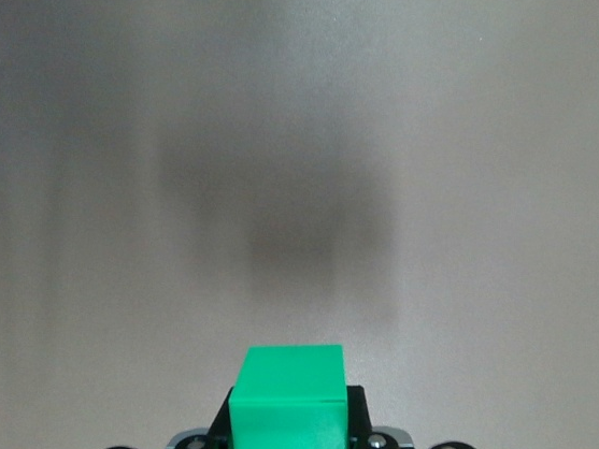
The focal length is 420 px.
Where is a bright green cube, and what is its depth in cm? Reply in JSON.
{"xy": [289, 396], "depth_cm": 12.4}
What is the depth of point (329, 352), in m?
0.153
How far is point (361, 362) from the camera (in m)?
0.259
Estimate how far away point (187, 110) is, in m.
0.256
